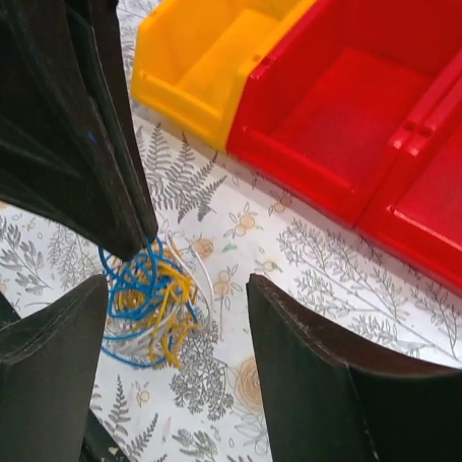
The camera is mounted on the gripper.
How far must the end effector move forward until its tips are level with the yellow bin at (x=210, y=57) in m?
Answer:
Approximately 0.326 m
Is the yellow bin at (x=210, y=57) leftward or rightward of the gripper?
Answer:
Right
